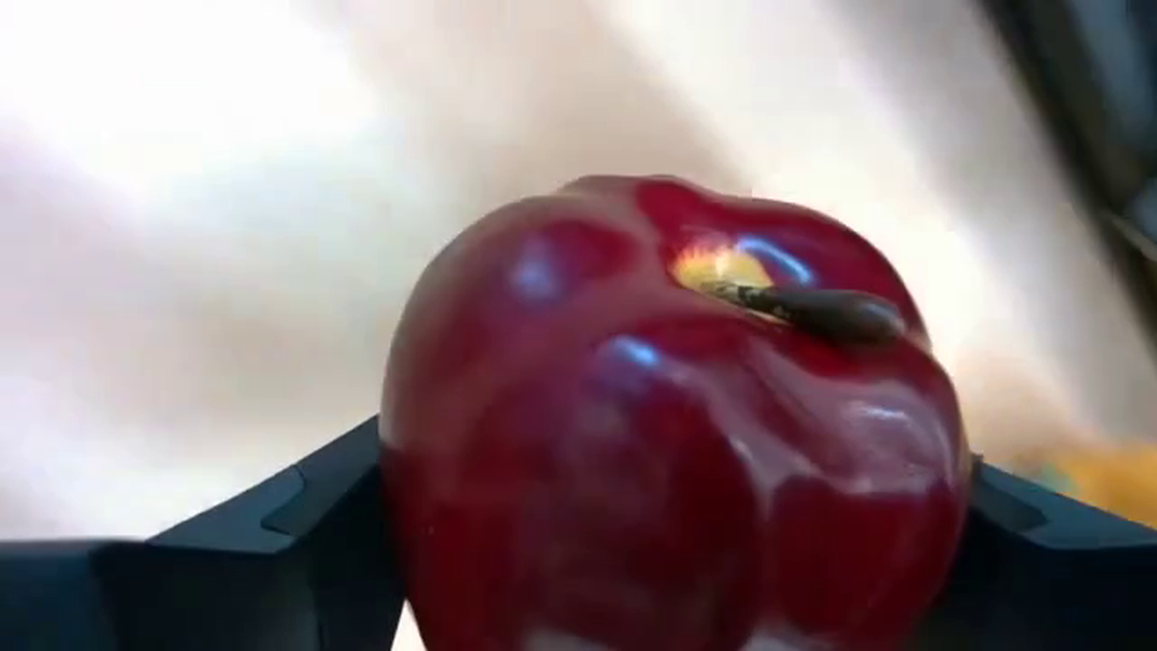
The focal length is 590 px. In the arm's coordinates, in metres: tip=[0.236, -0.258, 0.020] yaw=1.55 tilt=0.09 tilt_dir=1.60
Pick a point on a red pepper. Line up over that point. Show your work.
Red pepper: pixel (677, 458)
Spot straight below the gripper: (614, 364)
Offset right in the picture ≈ -0.006 m, ignoring height (the point only appears right of the landing spot because of the viewpoint)
Offset up in the picture ≈ 0.025 m, ignoring height (the point only appears below the landing spot because of the viewpoint)
Picture right, in the arm's axes = (cos(yaw), sin(yaw)) = (cos(1.55), sin(1.55)) = (0.021, 1.000)
Picture up, in the arm's axes = (-sin(yaw), cos(yaw)) = (-1.000, 0.021)
Move = offset right × picture right + offset up × picture up = -0.006 × (0.021, 1.000) + 0.025 × (-1.000, 0.021) = (-0.025, -0.005) m
Goal = tip + move = (0.236, -0.258) + (-0.025, -0.005) = (0.211, -0.263) m
Length of the move = √((-0.025)² + (-0.005)²) = 0.025 m
Lined up to begin with (within 0.02 m)? 0.025 ≥ 0.02, so no
